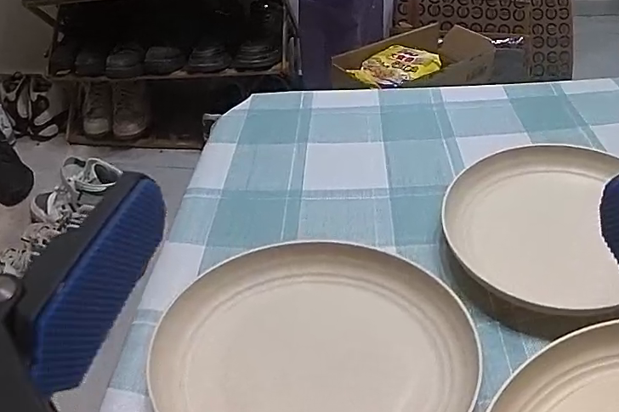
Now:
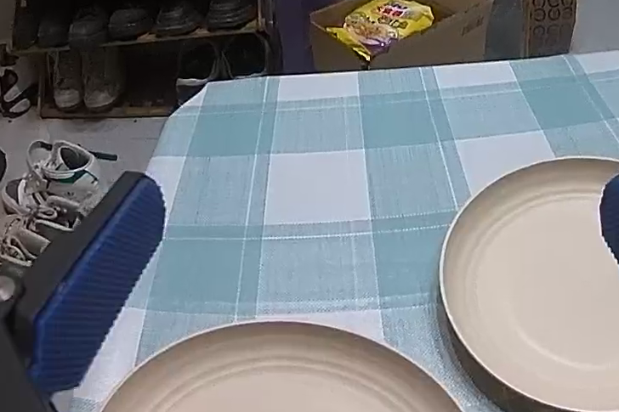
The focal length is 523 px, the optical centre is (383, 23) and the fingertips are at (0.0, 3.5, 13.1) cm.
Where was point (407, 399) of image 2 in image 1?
[418, 304]
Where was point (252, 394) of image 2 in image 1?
[292, 300]
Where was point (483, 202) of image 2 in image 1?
[476, 172]
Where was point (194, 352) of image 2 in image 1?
[245, 268]
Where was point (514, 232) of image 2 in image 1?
[504, 194]
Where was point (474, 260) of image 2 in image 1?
[470, 211]
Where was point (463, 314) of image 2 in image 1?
[464, 246]
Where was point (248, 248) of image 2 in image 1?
[290, 205]
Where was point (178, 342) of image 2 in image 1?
[234, 258]
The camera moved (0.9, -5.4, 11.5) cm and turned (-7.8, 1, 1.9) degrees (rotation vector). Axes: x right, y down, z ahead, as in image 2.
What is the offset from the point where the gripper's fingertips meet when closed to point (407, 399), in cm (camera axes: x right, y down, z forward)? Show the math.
Same point in image 1: (418, 304)
Lens distortion: too large to triangulate
Depth by eye ≈ 21.8 cm
Right of the camera ≈ 1.3 cm
Down from the camera ≈ 19.4 cm
From the fingertips = (right, down, depth) - fingertips = (1.3, 19.4, 21.8) - (0.0, 3.5, 13.1) = (1.3, 15.9, 8.7) cm
Between the fingers? no
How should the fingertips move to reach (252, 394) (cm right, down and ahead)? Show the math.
Same point in image 1: (292, 300)
Lens distortion: too large to triangulate
Depth by eye ≈ 22.2 cm
Right of the camera ≈ -7.0 cm
Down from the camera ≈ 19.9 cm
From the fingertips = (right, down, depth) - fingertips = (-7.0, 19.9, 22.2) - (0.0, 3.5, 13.1) = (-7.0, 16.4, 9.1) cm
Between the fingers? no
